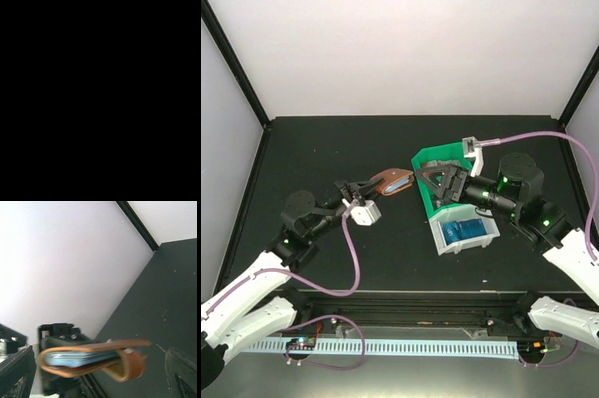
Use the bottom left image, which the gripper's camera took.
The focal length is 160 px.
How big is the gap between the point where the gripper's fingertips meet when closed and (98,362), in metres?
0.059

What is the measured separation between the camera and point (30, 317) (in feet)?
2.236

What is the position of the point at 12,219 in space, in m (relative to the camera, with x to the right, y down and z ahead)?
(-0.316, -0.293, 0.579)

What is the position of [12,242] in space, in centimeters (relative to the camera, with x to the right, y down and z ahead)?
(-32.4, -21.3, 59.5)

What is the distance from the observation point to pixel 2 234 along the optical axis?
1.880ft

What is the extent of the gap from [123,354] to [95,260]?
0.667 meters

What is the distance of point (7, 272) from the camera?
607 mm

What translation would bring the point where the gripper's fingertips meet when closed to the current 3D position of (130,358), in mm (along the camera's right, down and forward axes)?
(28, 19, 49)

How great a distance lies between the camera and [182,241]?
0.733 meters

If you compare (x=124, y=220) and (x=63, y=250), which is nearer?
(x=63, y=250)

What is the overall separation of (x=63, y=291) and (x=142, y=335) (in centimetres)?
38.7

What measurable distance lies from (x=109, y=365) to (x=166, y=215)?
74.7 cm

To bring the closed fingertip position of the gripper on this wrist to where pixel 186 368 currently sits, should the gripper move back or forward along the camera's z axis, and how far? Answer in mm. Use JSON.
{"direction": "back", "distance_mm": 24}

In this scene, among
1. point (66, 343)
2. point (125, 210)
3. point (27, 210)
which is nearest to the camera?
point (66, 343)

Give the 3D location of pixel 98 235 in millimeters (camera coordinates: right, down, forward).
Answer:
(1, -301, 753)

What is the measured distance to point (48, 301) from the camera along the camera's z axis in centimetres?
70.4

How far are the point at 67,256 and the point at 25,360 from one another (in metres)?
0.668

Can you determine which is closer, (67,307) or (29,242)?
(29,242)

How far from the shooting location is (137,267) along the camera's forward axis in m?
0.891

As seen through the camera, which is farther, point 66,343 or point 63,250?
point 63,250

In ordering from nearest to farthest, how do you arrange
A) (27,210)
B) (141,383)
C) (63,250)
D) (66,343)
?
(66,343)
(141,383)
(27,210)
(63,250)

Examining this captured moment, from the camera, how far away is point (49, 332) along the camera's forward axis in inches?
9.94

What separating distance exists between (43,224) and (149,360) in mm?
634

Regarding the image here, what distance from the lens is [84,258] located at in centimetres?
74.2

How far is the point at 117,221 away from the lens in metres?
0.784

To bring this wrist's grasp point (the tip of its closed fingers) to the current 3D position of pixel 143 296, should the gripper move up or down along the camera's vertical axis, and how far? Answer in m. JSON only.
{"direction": "up", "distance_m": 0.045}

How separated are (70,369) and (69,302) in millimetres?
617
